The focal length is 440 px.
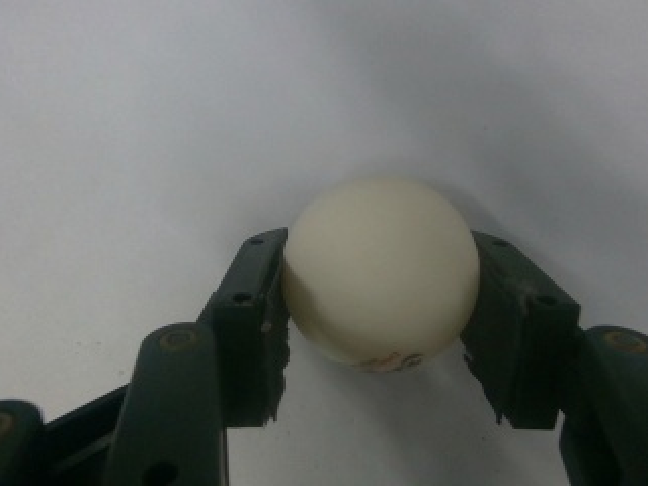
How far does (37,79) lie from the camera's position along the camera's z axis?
0.118 m

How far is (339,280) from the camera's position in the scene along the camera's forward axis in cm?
7.0

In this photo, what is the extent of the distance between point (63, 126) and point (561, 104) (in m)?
0.131

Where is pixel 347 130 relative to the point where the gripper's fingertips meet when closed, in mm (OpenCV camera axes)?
(-4, -36, 2)

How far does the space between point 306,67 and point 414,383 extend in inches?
3.45

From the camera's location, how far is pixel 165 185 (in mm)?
118

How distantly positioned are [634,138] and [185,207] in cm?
11.8

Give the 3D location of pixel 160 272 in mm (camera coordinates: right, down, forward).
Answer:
(-44, 8, 119)

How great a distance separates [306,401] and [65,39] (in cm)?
11.6

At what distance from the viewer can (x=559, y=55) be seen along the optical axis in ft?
0.362

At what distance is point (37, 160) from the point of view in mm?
119

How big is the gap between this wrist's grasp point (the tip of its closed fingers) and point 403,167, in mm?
28

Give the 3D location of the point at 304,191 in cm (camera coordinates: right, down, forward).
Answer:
(-0.5, -1.4, 11.6)

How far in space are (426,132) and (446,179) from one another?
0.043ft

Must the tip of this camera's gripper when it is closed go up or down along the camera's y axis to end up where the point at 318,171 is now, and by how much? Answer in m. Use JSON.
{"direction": "up", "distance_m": 0.025}

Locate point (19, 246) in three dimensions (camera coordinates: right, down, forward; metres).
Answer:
(-0.083, 0.001, 0.121)

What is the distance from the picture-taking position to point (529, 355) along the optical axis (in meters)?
0.064

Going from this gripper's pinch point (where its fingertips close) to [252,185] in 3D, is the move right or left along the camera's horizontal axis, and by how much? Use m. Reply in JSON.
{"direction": "left", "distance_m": 0.029}

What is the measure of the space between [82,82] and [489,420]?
0.462 feet

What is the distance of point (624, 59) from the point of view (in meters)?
0.110

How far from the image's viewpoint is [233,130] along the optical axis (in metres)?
0.116

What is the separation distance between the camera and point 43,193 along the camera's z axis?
12.0 cm
